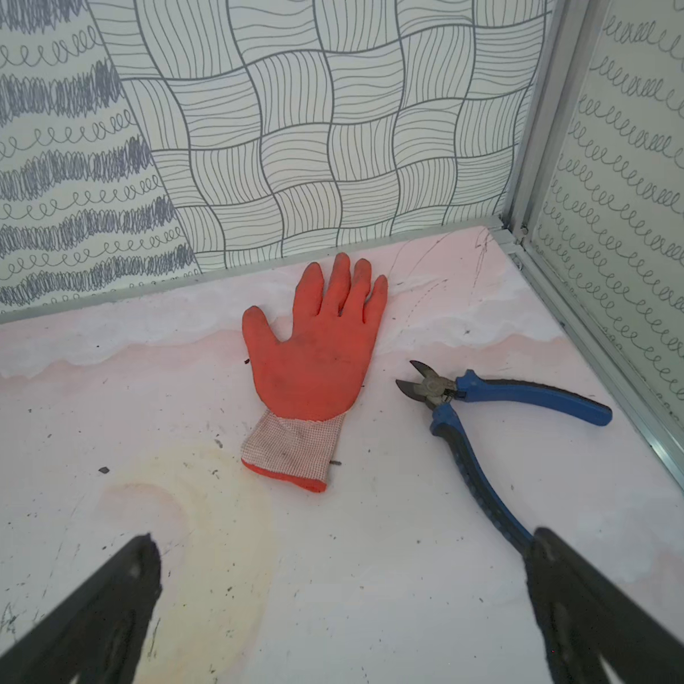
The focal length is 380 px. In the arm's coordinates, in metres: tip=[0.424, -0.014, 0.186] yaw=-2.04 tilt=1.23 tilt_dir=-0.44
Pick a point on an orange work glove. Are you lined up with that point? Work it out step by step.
Orange work glove: at (315, 355)
Where the gripper would land if lowered vertically: (361, 655)
Offset right in the picture ≈ -0.031 m
Offset up in the picture ≈ 0.185 m
Picture right, in the arm's axes = (cos(yaw), sin(yaw)) = (cos(-2.04), sin(-2.04)) = (-0.452, -0.892)
Picture up, in the arm's axes = (-sin(yaw), cos(yaw)) = (0.892, -0.452)
Move = offset right × picture right + offset up × picture up = -0.031 × (-0.452, -0.892) + 0.185 × (0.892, -0.452) = (0.179, -0.056) m
Goal = tip + move = (0.424, -0.014) + (0.179, -0.056) = (0.603, -0.070) m
Length of the move = √(0.179² + (-0.056)²) = 0.188 m
Lined up (within 0.02 m)? 0.188 ≥ 0.02, so no
